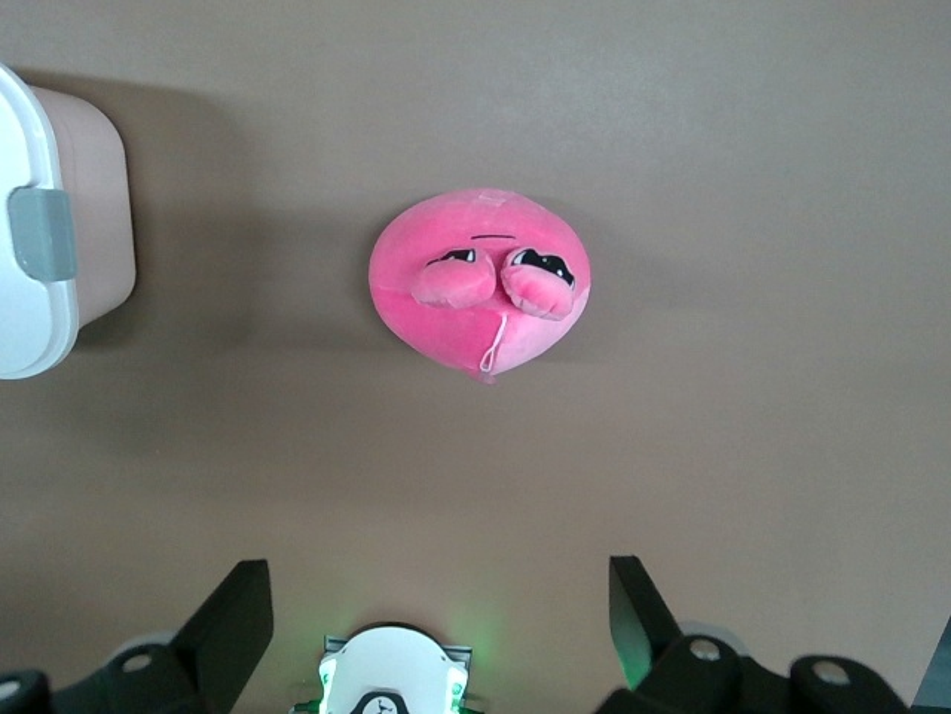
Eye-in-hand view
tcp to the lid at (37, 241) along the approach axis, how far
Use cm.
26.1 cm
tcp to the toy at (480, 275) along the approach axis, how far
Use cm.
22.6 cm
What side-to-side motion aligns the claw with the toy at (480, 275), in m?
0.014 m to the right
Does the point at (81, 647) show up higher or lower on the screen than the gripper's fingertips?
lower
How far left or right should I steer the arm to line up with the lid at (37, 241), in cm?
30.2 cm to the left
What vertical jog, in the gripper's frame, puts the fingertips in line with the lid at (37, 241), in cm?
11.5 cm up
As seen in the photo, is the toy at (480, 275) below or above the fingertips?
above
